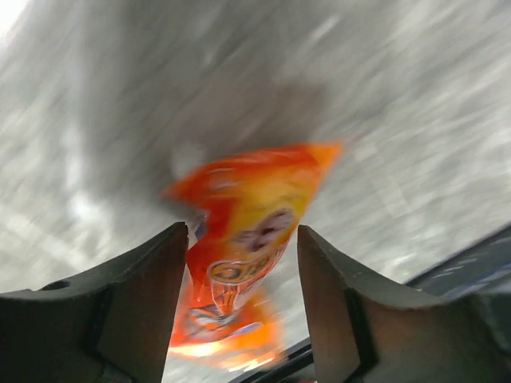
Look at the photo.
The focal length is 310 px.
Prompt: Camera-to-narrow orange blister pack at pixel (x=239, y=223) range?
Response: ~0.122 m

